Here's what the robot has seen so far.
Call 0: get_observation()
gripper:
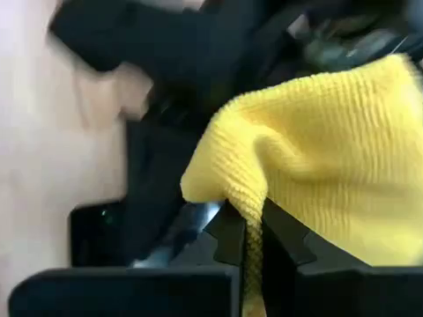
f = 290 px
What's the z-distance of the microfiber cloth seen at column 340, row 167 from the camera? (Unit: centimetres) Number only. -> 9.8
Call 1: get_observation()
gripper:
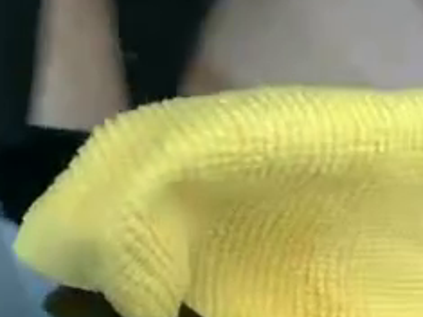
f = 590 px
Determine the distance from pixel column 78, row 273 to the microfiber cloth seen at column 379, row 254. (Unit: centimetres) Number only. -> 7.0
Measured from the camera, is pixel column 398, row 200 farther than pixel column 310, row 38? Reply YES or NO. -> NO
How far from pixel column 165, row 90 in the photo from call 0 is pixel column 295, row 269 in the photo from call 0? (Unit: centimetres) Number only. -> 9.3
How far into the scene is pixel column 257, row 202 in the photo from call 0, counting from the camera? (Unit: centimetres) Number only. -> 8.7
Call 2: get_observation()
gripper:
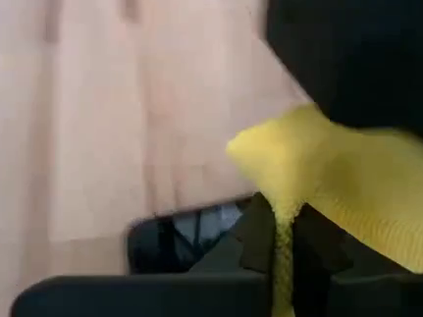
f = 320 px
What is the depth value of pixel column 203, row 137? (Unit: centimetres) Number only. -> 16.4
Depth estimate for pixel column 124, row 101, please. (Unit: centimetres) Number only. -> 17.3
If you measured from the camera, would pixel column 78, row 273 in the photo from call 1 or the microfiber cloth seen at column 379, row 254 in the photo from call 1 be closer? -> pixel column 78, row 273 in the photo from call 1
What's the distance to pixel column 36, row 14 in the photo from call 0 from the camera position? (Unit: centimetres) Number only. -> 23.1
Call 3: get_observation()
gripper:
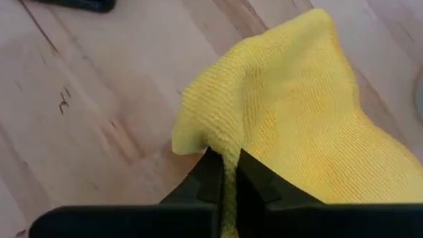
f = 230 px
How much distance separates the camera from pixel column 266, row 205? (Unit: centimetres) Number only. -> 5.8
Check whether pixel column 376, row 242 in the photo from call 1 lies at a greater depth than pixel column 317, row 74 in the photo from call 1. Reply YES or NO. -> NO
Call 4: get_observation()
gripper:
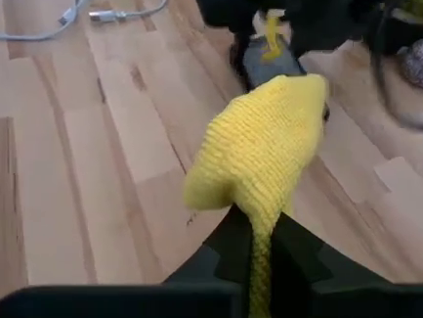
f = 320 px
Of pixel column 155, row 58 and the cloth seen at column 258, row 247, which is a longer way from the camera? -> pixel column 155, row 58
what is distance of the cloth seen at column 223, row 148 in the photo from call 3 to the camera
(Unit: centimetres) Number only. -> 8.8
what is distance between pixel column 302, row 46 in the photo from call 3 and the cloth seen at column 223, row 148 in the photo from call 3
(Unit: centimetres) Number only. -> 9.8
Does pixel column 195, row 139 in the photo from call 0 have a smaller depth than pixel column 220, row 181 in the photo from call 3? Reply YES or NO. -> NO
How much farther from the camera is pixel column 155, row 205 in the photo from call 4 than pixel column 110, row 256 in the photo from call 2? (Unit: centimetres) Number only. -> 12.0
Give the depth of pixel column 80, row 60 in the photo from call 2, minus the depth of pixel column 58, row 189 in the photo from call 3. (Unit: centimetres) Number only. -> 4.9
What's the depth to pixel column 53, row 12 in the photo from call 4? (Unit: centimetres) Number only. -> 43.4
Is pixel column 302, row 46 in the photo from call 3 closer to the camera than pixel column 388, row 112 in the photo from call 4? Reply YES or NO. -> YES
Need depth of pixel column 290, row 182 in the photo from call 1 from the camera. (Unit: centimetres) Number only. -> 11.6
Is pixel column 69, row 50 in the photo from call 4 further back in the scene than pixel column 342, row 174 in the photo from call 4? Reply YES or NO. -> YES
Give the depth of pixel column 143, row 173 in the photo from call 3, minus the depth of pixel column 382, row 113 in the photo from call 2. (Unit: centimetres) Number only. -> 7.9
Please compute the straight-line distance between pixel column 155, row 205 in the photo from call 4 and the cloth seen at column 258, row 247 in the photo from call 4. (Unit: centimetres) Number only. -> 19.6
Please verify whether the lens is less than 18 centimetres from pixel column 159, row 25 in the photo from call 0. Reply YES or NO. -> YES
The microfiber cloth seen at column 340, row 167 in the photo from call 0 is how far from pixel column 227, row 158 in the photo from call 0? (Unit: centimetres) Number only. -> 4.1
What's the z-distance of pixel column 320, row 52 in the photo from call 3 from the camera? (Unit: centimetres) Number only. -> 15.6
